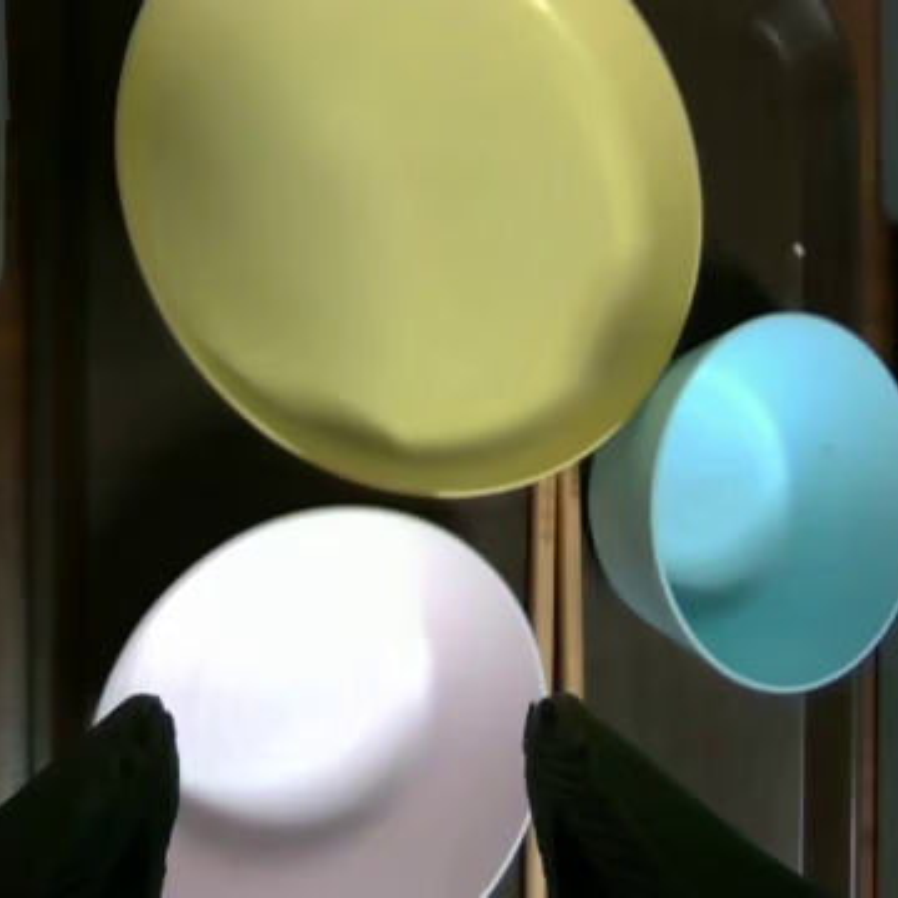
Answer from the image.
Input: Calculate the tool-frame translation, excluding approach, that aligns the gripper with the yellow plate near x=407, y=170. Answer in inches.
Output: Right by 0.8 inches and up by 1.6 inches
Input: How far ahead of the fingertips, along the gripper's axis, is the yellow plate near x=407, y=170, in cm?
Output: 19.3 centimeters
